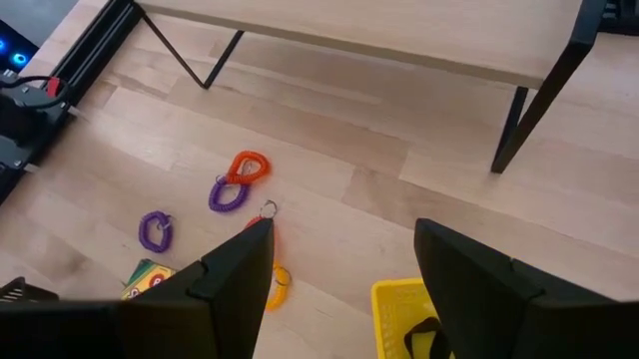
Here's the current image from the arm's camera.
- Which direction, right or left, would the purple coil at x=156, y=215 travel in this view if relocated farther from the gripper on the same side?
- Left
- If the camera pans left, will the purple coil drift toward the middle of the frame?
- Yes
